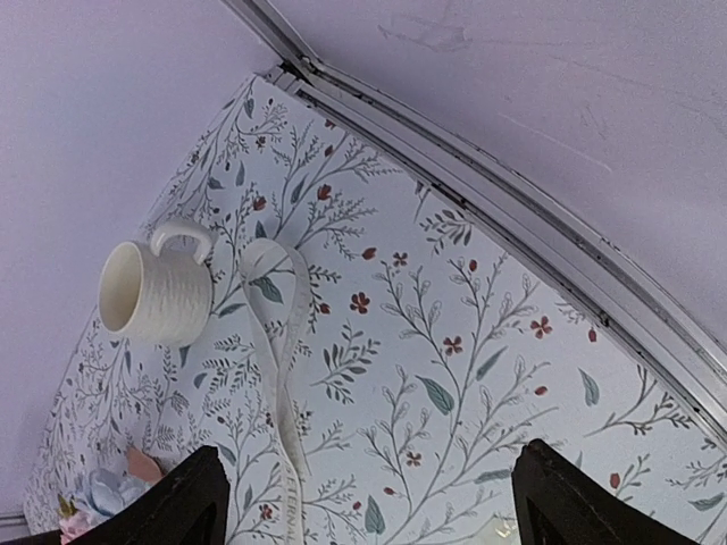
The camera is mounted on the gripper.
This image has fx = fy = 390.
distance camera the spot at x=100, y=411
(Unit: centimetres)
Roughly 42.7 cm

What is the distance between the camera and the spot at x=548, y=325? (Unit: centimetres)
Roughly 23.5 cm

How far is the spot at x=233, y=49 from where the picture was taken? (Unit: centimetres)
Roughly 38.6 cm

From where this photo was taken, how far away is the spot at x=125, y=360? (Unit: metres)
Roughly 0.416 m

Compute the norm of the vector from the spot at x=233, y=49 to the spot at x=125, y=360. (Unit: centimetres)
Roughly 40.3 cm

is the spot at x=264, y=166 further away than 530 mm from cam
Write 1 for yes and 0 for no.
0

